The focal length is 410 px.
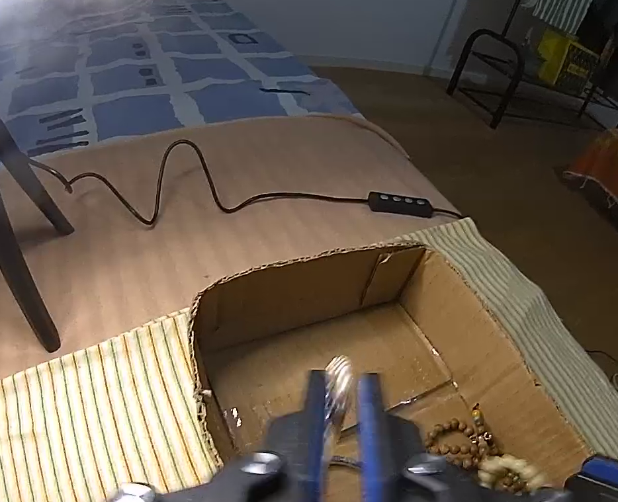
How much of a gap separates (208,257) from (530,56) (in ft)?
6.149

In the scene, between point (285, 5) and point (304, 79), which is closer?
point (304, 79)

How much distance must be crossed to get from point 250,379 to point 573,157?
6.432 feet

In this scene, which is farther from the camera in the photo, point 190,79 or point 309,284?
point 190,79

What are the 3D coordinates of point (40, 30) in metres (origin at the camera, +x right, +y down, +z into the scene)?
(-0.627, -0.519, 0.687)

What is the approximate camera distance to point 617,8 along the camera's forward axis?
4.250ft

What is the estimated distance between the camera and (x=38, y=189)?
0.863ft

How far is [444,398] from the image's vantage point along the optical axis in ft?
0.829

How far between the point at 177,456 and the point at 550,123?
237.0 cm

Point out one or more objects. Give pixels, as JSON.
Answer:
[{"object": "open cardboard box", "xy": [480, 293]}]

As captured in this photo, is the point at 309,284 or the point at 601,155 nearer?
the point at 309,284

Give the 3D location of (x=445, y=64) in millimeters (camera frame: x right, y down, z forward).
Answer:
(698, -1000, 1913)

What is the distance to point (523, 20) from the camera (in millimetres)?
1761

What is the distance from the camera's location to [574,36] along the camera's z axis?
1.533 metres

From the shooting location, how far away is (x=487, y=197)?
114.1 centimetres

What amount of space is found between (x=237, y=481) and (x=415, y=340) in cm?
23.3

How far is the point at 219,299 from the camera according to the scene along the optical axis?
0.221m

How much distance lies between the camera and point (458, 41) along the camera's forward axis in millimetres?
1823
